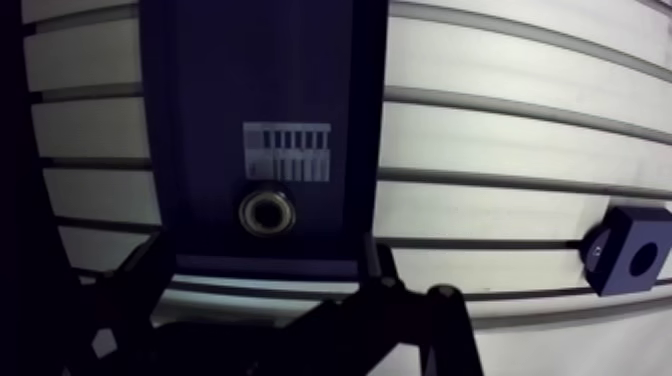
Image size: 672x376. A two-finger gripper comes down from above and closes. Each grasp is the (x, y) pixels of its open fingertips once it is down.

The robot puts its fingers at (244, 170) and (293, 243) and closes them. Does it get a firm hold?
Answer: No

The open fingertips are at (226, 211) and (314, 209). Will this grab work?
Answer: Yes

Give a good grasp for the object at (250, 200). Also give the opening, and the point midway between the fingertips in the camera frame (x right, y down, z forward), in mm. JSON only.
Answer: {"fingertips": [[226, 194], [311, 220]], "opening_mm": 55, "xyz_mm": [-38, 6, 233]}

